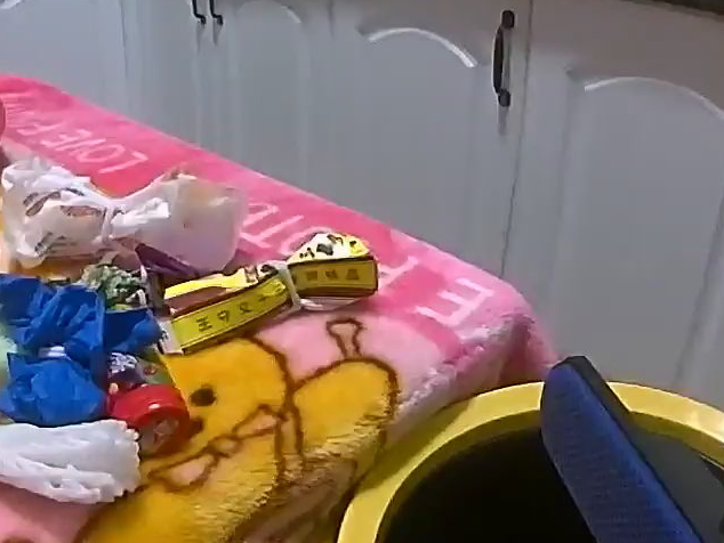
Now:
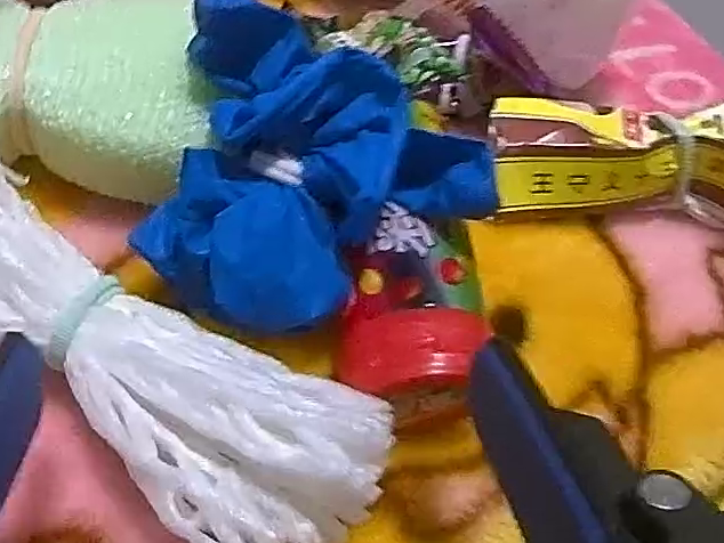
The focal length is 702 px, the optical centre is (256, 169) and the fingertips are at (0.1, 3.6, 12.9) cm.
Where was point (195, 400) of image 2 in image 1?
[45, 443]
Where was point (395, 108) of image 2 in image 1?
[96, 306]
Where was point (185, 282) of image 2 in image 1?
[26, 416]
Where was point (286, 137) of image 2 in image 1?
[51, 336]
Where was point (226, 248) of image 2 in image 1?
[40, 393]
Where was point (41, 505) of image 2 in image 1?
out of view
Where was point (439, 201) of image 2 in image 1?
[133, 343]
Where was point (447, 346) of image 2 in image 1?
[154, 399]
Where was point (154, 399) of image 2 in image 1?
[28, 452]
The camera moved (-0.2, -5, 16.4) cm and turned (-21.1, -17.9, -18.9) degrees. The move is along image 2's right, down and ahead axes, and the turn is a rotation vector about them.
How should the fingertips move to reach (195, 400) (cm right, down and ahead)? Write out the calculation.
In image 1: (45, 443)
Lens distortion: too large to triangulate
Estimated depth ≈ 11.8 cm
Right of the camera ≈ -1.1 cm
Down from the camera ≈ 4.1 cm
From the fingertips = (right, down, depth) − fingertips = (-1.1, 4.1, 11.8) − (0.1, 3.6, 12.9) = (-1.2, 0.5, -1.1) cm
Between the fingers? yes
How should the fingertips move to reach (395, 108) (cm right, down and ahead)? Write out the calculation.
In image 1: (96, 306)
Lens distortion: too large to triangulate
Estimated depth ≈ 15.3 cm
Right of the camera = (x − centre x) × depth ÷ focal length = (395 − 256) × 15.3 ÷ 702 = 3.0 cm
Down from the camera = (y − centre y) × depth ÷ focal length = (108 − 169) × 15.3 ÷ 702 = -1.3 cm
From the fingertips = (right, down, depth) − fingertips = (3.0, -1.3, 15.3) − (0.1, 3.6, 12.9) = (2.9, -4.9, 2.4) cm
Between the fingers? no
